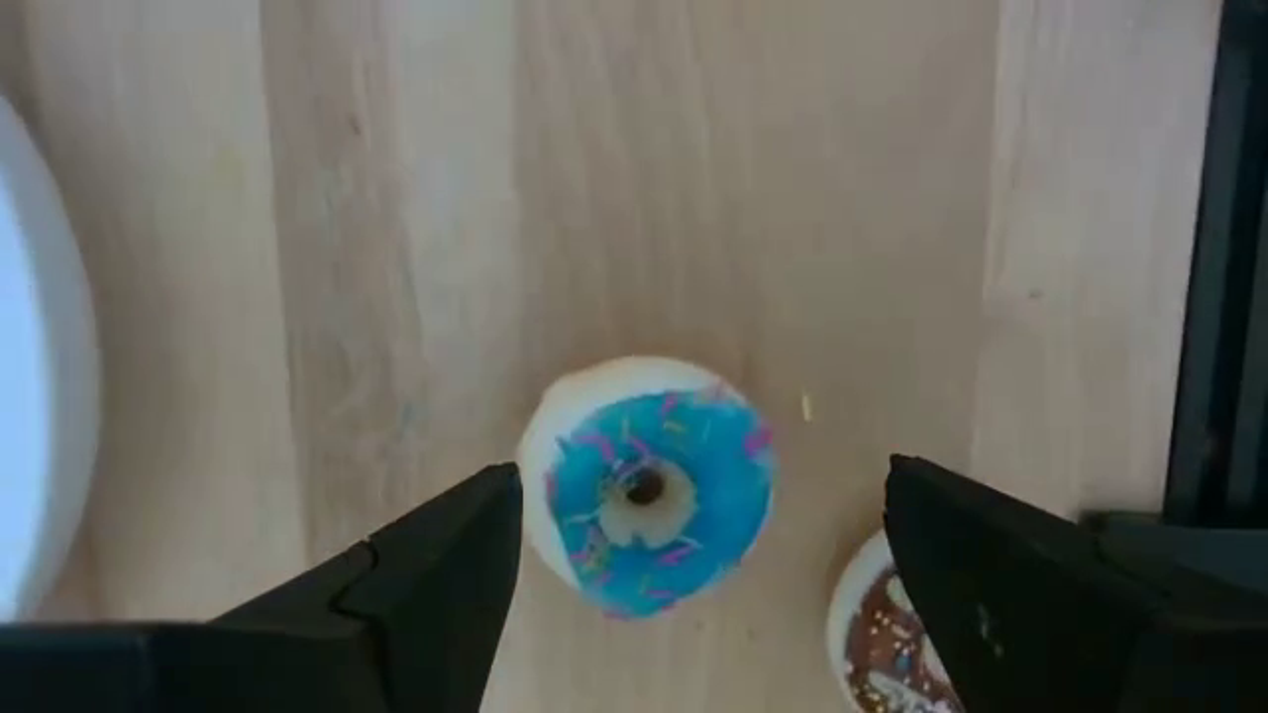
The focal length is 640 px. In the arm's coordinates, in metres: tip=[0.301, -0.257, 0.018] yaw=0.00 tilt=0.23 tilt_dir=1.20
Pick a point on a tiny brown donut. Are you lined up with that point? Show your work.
Tiny brown donut: pixel (894, 638)
Spot straight below the gripper: (690, 460)
Offset right in the image ≈ 0.039 m
Offset up in the image ≈ -0.036 m
Image right, in the arm's axes = (cos(yaw), sin(yaw)) = (cos(0.00), sin(0.00)) = (1.000, 0.000)
Image up, in the arm's axes = (-sin(yaw), cos(yaw)) = (0.000, 1.000)
Move = offset right × image right + offset up × image up = 0.039 × (1.000, 0.000) + (-0.036) × (0.000, 1.000) = (0.039, -0.036) m
New position = tip + move = (0.301, -0.257) + (0.039, -0.036) = (0.340, -0.293) m
Distance to move = √(0.039² + (-0.036)²) = 0.053 m
Lined up (within 0.02 m)? 0.053 ≥ 0.02, so no
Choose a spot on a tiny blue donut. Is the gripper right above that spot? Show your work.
Tiny blue donut: pixel (648, 488)
Spot straight below the gripper: (690, 460)
Offset right in the image ≈ -0.007 m
Offset up in the image ≈ -0.006 m
Image right, in the arm's axes = (cos(yaw), sin(yaw)) = (cos(0.00), sin(0.00)) = (1.000, 0.000)
Image up, in the arm's axes = (-sin(yaw), cos(yaw)) = (0.000, 1.000)
Move = offset right × image right + offset up × image up = -0.007 × (1.000, 0.000) + (-0.006) × (0.000, 1.000) = (-0.007, -0.006) m
New position = tip + move = (0.301, -0.257) + (-0.007, -0.006) = (0.294, -0.263) m
Distance to move = √((-0.007)² + (-0.006)²) = 0.009 m
Lined up (within 0.02 m)? 0.009 < 0.02, so yes
